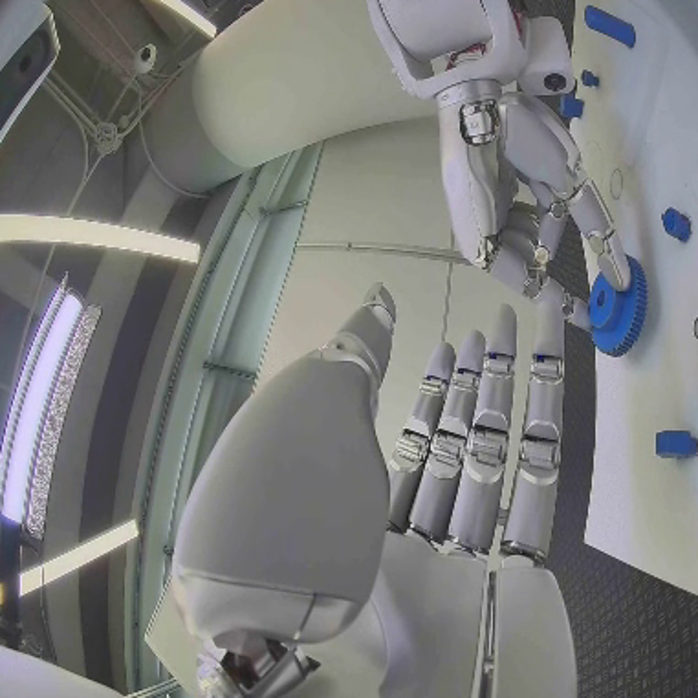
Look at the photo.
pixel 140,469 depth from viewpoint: 132 centimetres.
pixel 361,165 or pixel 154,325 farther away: Pixel 154,325.
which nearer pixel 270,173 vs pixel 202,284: Pixel 202,284.
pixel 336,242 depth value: 129 centimetres.
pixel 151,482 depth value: 142 centimetres.
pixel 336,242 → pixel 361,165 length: 49 centimetres.
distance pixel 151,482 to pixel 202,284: 131 centimetres.
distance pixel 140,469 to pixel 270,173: 242 centimetres.
